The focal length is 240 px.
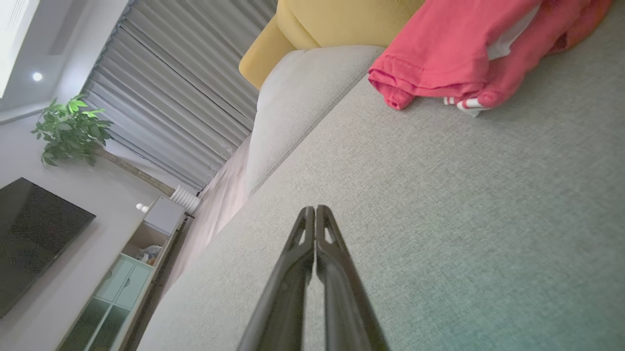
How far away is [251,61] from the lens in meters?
2.48

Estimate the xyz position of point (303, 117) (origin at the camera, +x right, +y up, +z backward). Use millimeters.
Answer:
(-24, 200, -625)

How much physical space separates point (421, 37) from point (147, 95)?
3972mm

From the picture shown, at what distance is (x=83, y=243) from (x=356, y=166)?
2.93 meters

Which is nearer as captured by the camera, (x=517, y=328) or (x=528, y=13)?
(x=517, y=328)

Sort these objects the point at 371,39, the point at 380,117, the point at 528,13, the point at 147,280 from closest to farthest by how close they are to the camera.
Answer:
the point at 528,13 → the point at 380,117 → the point at 371,39 → the point at 147,280

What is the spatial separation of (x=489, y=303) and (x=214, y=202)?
2.85 meters

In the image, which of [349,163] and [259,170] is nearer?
[349,163]

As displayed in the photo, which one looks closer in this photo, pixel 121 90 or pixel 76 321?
pixel 76 321

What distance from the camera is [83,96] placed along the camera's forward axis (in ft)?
10.05

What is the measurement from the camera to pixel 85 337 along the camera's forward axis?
160.0 cm

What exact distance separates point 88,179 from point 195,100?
1.61m

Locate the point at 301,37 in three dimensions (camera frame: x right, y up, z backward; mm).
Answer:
(-76, 1029, -1560)

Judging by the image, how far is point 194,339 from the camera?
30.0 centimetres

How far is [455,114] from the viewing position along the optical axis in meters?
0.19

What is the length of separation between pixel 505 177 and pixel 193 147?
4.07 metres

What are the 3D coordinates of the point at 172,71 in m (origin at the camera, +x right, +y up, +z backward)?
(-1.849, 1.619, -3.102)

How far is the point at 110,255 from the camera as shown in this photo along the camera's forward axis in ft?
7.37

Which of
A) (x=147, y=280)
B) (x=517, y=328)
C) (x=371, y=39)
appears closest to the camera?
(x=517, y=328)

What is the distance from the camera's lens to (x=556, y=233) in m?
0.11

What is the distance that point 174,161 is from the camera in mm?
3689

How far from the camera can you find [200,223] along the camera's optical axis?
2651 mm

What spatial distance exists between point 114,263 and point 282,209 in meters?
2.38
